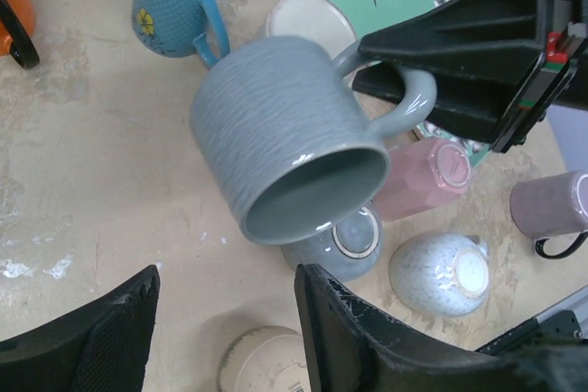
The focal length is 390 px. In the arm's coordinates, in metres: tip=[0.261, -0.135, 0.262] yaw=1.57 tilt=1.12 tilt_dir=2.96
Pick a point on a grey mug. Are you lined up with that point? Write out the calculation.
Grey mug: at (288, 139)
Where the gripper would land, going straight down: (155, 294)
Gap right in the picture ≈ 0.027 m
Gap up in the picture ≈ 0.063 m
Picture right, in the arm's axes = (cos(yaw), sin(yaw)) = (cos(1.57), sin(1.57)) = (0.001, 1.000)
Picture up, in the arm's axes = (-sin(yaw), cos(yaw)) = (-1.000, 0.001)
Move = gap right × picture right + gap up × picture up = 0.027 × (0.001, 1.000) + 0.063 × (-1.000, 0.001) = (-0.063, 0.027) m
Target = tip + move = (0.261, -0.135) + (-0.063, 0.027) = (0.198, -0.108) m
Distance to move = √((-0.063)² + 0.027²) = 0.069 m
Lined up (within 0.02 m)? 0.069 ≥ 0.02, so no
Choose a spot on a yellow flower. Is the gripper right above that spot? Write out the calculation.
Yellow flower: at (144, 20)
Where the gripper would land, going straight down: (155, 294)
Gap right in the picture ≈ -0.035 m
Gap up in the picture ≈ 0.266 m
Picture right, in the arm's axes = (cos(yaw), sin(yaw)) = (cos(1.57), sin(1.57)) = (0.001, 1.000)
Picture up, in the arm's axes = (-sin(yaw), cos(yaw)) = (-1.000, 0.001)
Move = gap right × picture right + gap up × picture up = -0.035 × (0.001, 1.000) + 0.266 × (-1.000, 0.001) = (-0.266, -0.035) m
Target = tip + move = (0.261, -0.135) + (-0.266, -0.035) = (-0.005, -0.170) m
Distance to move = √((-0.266)² + (-0.035)²) = 0.268 m
Lined up (within 0.02 m)? 0.268 ≥ 0.02, so no
